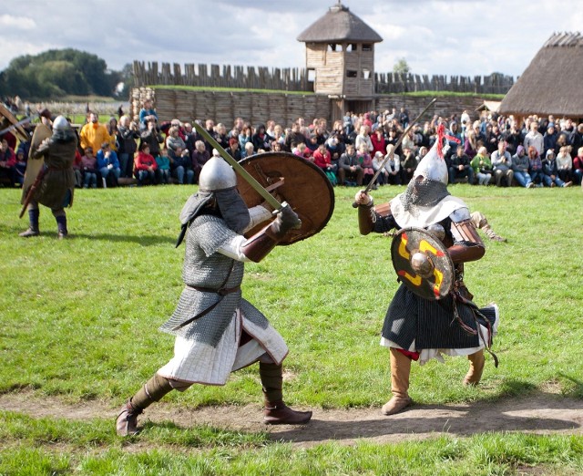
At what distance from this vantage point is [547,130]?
19.6 meters

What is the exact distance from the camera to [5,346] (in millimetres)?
6191

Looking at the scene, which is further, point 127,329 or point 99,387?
point 127,329

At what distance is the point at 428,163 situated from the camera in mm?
4992

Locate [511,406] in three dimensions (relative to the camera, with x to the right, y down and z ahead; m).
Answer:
(1.51, 1.15, 5.10)

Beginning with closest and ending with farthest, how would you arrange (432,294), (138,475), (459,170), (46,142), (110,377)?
(138,475)
(432,294)
(110,377)
(46,142)
(459,170)

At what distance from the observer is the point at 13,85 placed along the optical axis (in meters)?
59.0

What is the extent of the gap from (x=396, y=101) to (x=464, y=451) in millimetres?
33786

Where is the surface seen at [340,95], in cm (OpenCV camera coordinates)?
(231, -676, 3531)

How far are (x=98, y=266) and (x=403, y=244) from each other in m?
4.90

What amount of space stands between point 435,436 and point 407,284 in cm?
98

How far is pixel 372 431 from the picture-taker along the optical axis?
4.70 metres

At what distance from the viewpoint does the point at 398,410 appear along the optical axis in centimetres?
500

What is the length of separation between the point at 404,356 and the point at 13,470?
253 centimetres

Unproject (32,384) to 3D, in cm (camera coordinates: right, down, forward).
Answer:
(-190, 107, 545)

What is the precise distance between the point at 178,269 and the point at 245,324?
4.21m

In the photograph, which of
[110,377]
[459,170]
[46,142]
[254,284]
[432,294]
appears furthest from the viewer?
[459,170]

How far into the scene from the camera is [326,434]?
4660 mm

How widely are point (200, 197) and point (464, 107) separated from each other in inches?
1432

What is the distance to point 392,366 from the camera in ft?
16.7

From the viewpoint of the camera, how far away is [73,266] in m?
8.71

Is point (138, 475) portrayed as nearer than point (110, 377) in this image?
Yes

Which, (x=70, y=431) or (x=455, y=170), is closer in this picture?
(x=70, y=431)
